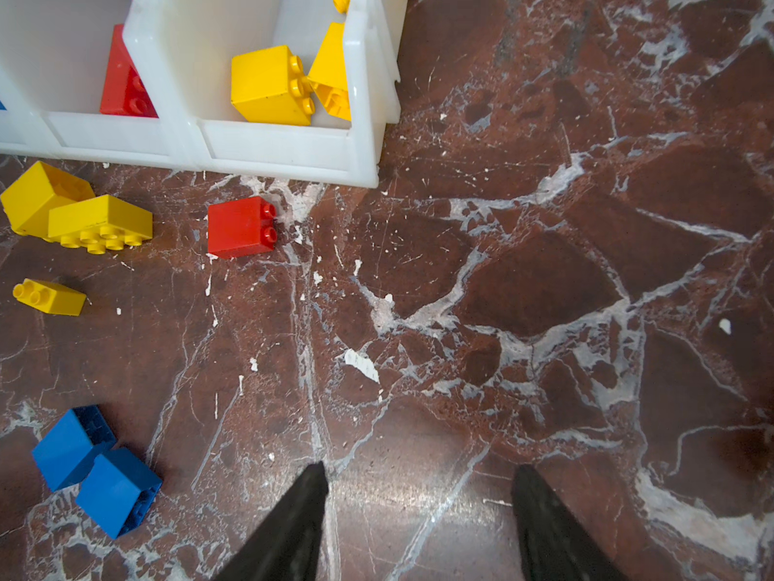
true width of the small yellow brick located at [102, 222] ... 1.5 in.
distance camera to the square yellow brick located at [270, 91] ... 8.0 in.
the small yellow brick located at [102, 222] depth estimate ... 8.5 in.
